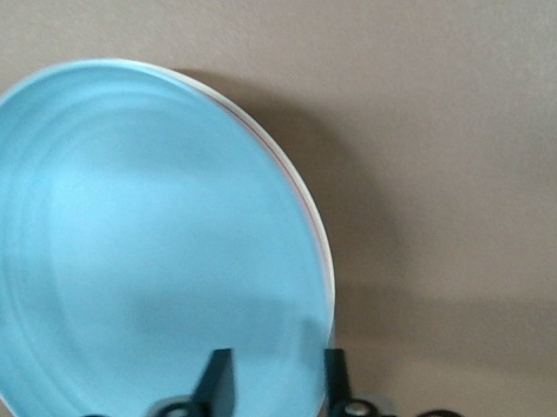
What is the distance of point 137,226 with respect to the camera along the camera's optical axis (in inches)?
8.92

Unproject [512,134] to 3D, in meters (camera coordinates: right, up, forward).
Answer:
(0.095, 0.030, 0.178)

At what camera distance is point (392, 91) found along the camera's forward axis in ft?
0.617

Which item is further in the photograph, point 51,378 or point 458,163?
point 51,378

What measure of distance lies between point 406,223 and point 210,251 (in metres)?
0.091

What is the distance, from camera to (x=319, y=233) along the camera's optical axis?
0.189 meters

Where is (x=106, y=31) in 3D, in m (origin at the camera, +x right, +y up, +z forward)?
(-0.080, 0.083, 0.218)

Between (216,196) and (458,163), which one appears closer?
(458,163)

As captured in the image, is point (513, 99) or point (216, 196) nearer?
point (513, 99)

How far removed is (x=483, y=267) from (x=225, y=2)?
0.530 feet

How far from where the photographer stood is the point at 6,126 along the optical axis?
20.2cm

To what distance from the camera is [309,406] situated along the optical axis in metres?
0.190

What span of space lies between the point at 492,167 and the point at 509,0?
0.065 metres

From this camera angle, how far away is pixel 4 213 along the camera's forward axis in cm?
22.6

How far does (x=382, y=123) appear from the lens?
0.192 m

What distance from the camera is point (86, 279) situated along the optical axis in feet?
0.793

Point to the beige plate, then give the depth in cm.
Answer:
[326,257], 19.1 cm

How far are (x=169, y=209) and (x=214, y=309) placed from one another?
53 millimetres
